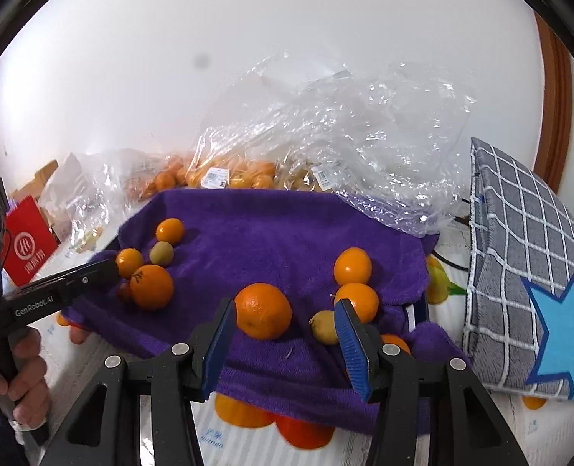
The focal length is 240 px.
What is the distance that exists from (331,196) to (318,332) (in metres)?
0.150

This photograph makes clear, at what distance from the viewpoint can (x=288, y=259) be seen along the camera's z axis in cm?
22.7

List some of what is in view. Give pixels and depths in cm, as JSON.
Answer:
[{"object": "purple towel", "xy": [281, 232], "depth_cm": 26.2}, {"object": "large orange", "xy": [264, 310], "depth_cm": 14.6}]

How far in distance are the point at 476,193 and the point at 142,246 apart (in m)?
0.423

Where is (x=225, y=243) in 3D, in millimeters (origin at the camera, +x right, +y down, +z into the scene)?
(-69, 12, 256)

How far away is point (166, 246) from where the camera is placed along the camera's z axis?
0.230m

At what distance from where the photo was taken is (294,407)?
0.354 feet

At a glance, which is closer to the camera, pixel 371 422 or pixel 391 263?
pixel 371 422

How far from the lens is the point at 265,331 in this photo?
0.146 metres

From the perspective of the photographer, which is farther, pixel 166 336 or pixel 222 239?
pixel 222 239

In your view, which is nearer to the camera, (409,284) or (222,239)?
(409,284)

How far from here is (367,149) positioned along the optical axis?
0.263m

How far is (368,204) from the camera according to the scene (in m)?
0.229

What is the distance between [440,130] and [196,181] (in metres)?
0.364

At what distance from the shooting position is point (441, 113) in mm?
172

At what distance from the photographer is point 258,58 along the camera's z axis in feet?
1.078

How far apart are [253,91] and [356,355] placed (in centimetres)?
36.7

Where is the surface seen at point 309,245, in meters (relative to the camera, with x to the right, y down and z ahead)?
(0.023, 0.013, 0.241)
